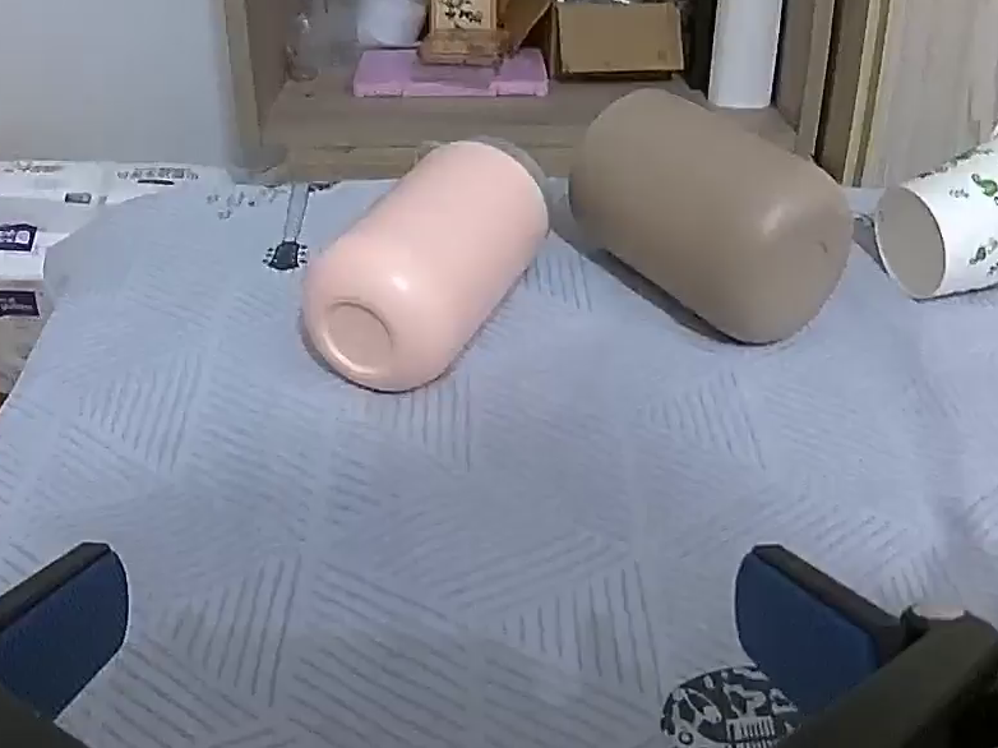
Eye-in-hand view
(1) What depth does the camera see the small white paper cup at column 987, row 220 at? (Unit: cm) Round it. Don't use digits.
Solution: Thirty-six centimetres
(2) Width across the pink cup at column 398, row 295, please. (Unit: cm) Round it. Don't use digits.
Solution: Six centimetres
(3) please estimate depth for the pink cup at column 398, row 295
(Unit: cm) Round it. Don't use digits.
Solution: Thirty-two centimetres
